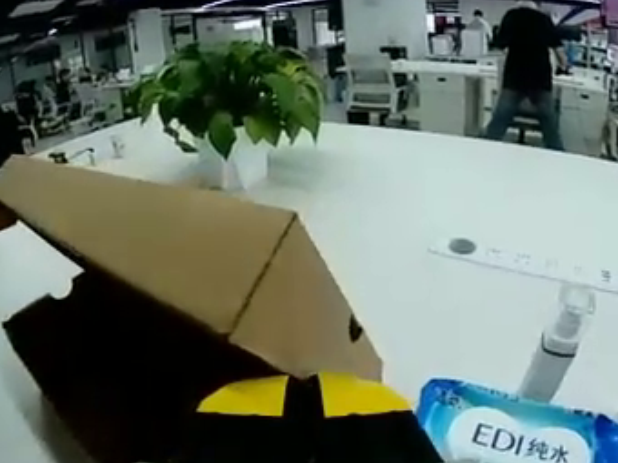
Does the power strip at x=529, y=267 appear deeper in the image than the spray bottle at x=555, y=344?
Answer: Yes
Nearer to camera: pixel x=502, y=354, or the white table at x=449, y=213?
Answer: pixel x=502, y=354
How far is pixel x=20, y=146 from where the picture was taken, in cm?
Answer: Approximately 222.3 centimeters.
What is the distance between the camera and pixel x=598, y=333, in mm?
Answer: I'd estimate 312 millimeters.
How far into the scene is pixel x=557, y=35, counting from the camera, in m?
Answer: Estimated at 1.940 meters.
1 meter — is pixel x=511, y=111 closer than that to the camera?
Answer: No
